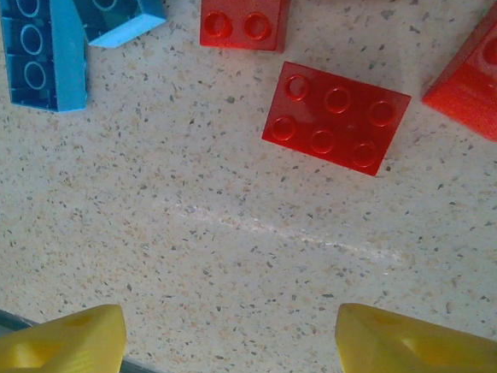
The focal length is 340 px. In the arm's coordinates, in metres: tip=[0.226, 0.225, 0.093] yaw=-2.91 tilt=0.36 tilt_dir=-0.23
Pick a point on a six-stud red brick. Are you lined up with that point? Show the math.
Six-stud red brick: at (336, 118)
Going straight down, the gripper lands at: (281, 218)
Gap right in the image ≈ 0.023 m
Gap up in the image ≈ 0.051 m
Image right, in the arm's axes = (cos(yaw), sin(yaw)) = (cos(-2.91), sin(-2.91)) = (-0.973, -0.230)
Image up, in the arm's axes = (-sin(yaw), cos(yaw)) = (0.230, -0.973)
Move = gap right × image right + gap up × image up = 0.023 × (-0.973, -0.230) + 0.051 × (0.230, -0.973) = (-0.011, -0.055) m
Goal = tip + move = (0.226, 0.225) + (-0.011, -0.055) = (0.215, 0.170) m
Length of the move = √((-0.011)² + (-0.055)²) = 0.056 m
Lined up (within 0.02 m)? 0.056 ≥ 0.02, so no
